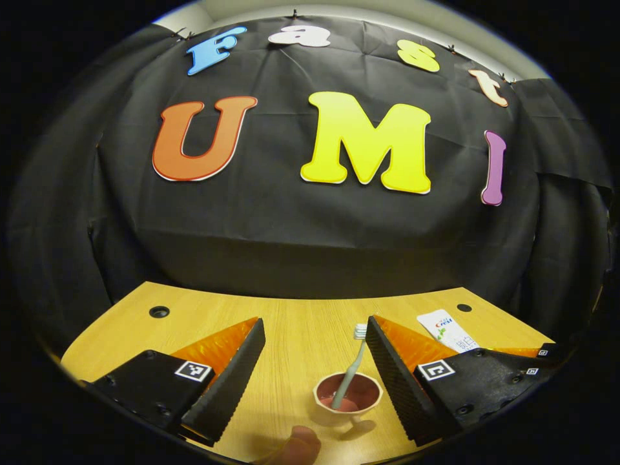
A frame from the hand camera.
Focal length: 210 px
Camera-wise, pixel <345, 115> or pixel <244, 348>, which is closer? Pixel <244, 348>.
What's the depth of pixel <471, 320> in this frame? 14.4 inches.
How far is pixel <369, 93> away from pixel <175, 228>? 24.6 inches.
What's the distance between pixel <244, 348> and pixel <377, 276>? 18.0 inches.
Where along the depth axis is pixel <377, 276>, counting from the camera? 19.6 inches.
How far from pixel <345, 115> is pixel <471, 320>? 26.6 inches.
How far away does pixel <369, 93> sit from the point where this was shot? 16.3 inches.
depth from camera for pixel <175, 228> 16.6 inches.
